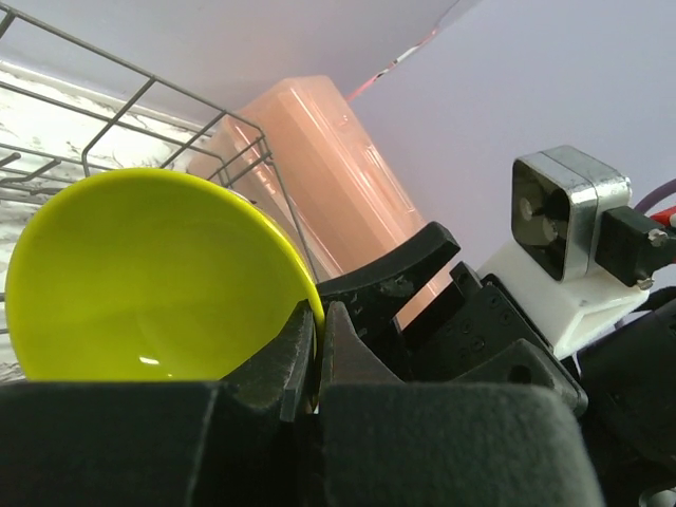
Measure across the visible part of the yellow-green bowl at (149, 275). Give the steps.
Physical size ≈ 10.3 cm
Edge pixels: (7, 274), (310, 274)
Size in pixels = 310 − 7 = 303 px
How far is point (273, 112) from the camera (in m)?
0.531
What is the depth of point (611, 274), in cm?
15.2
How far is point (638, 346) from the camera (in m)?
0.175
